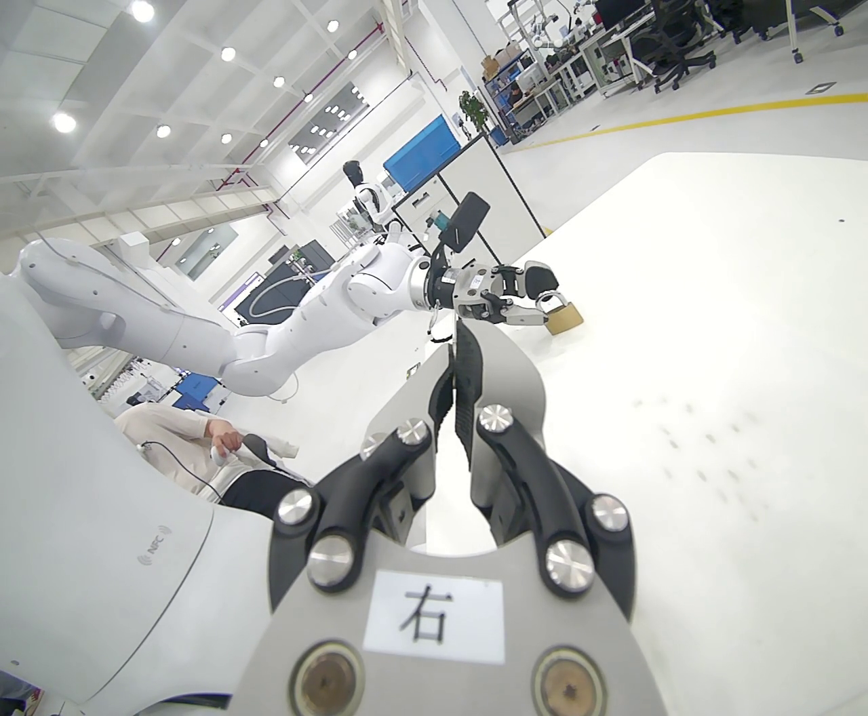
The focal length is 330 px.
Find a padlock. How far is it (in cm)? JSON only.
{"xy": [565, 316], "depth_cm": 42.2}
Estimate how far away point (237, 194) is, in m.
5.888
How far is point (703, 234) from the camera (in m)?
0.377
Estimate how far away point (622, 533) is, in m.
0.076
